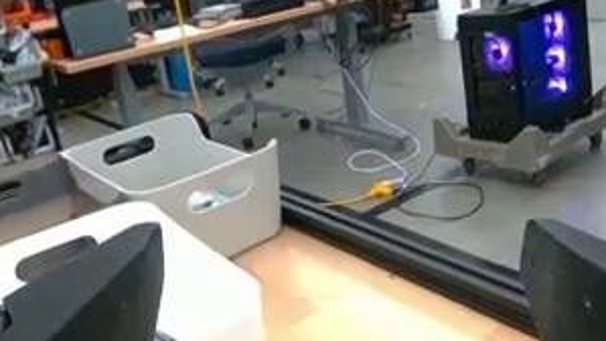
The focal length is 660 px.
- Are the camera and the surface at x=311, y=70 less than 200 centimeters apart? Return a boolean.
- False
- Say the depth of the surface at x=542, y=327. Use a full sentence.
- From the look of it, the surface at x=542, y=327 is 10.2 centimeters from the camera.
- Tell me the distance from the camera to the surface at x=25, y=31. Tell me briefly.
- The depth of the surface at x=25, y=31 is 216.2 centimeters.
